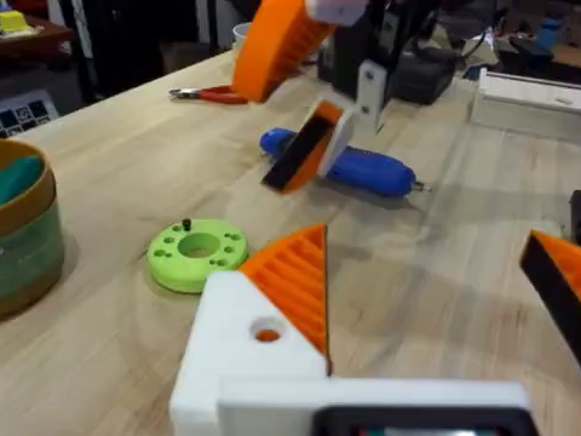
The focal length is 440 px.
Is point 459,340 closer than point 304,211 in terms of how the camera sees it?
Yes

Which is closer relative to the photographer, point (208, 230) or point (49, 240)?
point (49, 240)

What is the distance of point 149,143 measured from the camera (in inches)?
24.25

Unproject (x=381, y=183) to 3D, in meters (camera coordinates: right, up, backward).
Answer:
(0.105, 0.039, -0.498)

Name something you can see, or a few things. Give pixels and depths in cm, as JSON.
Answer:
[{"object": "holder", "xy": [187, 274], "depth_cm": 37.9}, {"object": "small dark screw", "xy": [187, 227], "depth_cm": 42.6}]

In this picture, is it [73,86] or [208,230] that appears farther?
[73,86]

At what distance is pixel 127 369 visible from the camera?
0.326 metres

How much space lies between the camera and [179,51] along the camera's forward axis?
7.779ft

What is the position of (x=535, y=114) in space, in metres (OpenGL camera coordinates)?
(0.386, 0.163, -0.670)

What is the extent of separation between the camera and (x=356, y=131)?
67.1 cm

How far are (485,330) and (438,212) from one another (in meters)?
0.173

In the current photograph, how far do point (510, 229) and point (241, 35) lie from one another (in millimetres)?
605

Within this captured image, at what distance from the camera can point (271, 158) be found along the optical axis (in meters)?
0.594

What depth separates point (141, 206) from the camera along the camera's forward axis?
19.46 inches

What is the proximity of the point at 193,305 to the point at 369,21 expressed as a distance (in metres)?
0.259

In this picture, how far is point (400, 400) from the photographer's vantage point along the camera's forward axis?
0.320 feet

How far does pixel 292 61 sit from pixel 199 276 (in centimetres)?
19.5

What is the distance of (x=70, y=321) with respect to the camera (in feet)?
1.186
